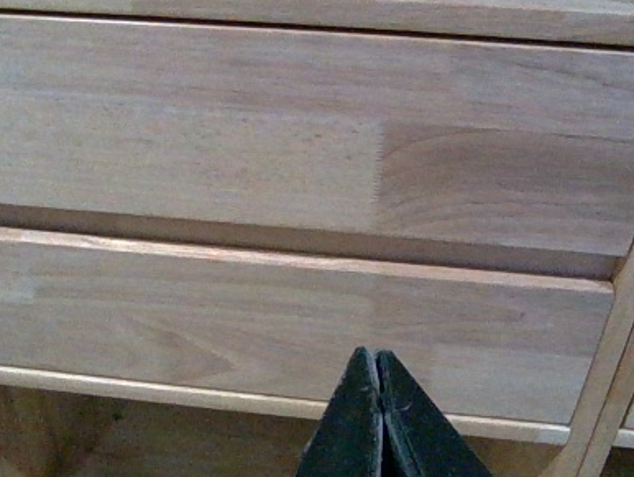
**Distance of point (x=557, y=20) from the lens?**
Roughly 353 mm.

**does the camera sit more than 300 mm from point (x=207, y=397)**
Yes.

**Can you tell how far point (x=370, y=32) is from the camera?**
Roughly 370 mm.

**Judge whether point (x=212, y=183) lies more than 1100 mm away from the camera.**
No.

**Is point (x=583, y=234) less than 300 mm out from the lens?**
No.

